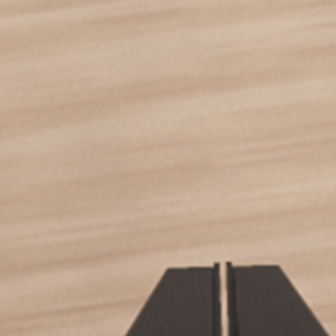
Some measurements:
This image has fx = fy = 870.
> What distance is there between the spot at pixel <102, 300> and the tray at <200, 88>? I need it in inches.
2.0 inches.
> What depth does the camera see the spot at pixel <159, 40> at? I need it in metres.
0.191 metres.
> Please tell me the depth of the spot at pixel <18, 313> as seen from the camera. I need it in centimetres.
18.6 centimetres.
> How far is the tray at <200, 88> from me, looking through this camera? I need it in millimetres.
190 millimetres.
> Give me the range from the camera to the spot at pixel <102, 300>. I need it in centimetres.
18.6 centimetres.
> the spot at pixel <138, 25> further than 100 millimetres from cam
Yes.
